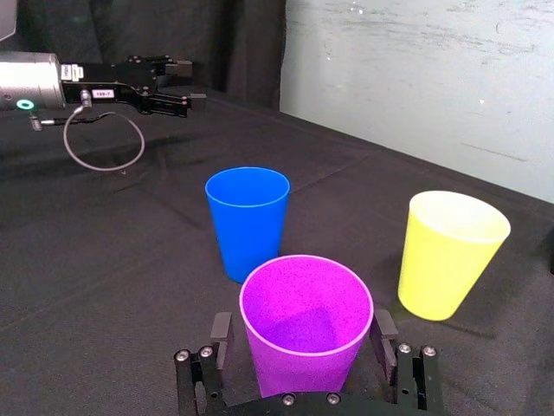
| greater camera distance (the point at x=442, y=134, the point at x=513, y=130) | The point at x=442, y=134 |
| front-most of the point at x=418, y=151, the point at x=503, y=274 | The point at x=503, y=274 |
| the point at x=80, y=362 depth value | 22.0 centimeters |
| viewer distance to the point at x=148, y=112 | 38.8 centimeters |
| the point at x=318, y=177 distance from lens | 45.5 centimeters |
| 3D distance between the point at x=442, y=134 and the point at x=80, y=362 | 75.3 centimeters |
